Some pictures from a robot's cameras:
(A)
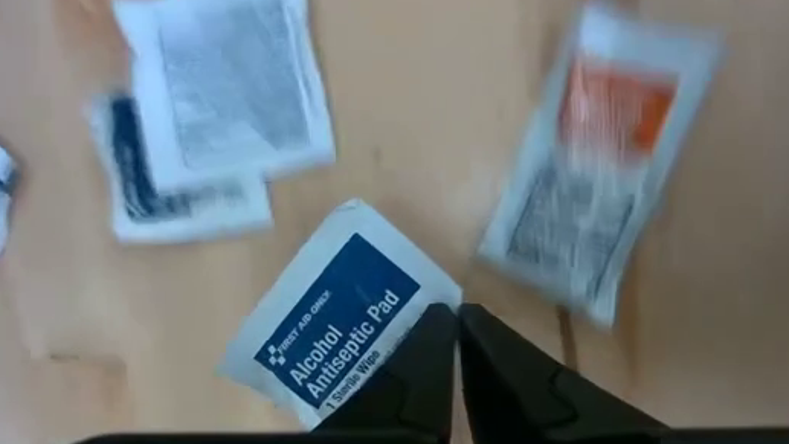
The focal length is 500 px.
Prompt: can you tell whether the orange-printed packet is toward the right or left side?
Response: right

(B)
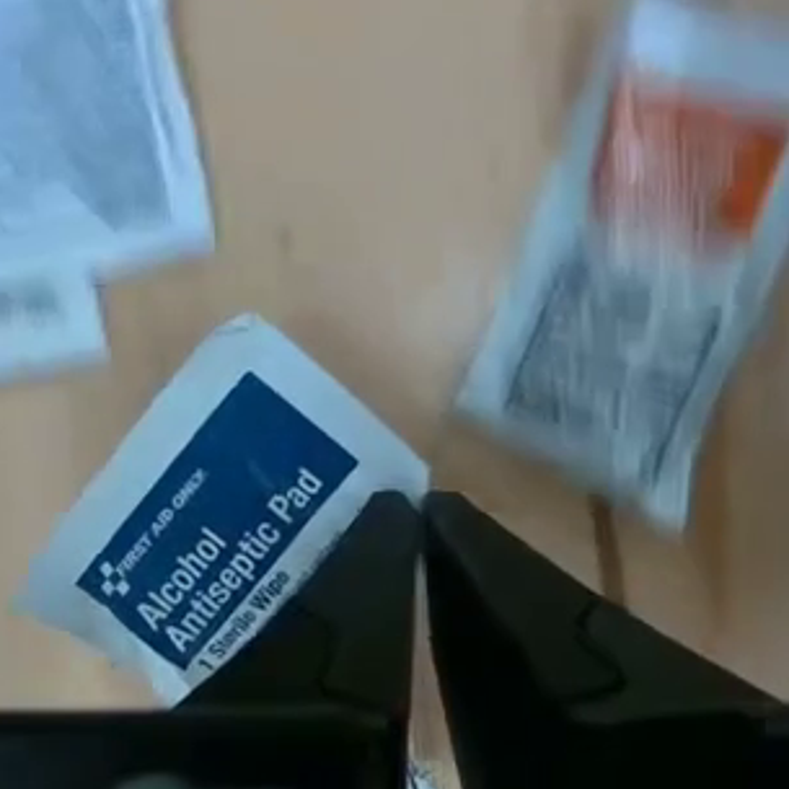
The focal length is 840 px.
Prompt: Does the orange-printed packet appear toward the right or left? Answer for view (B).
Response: right

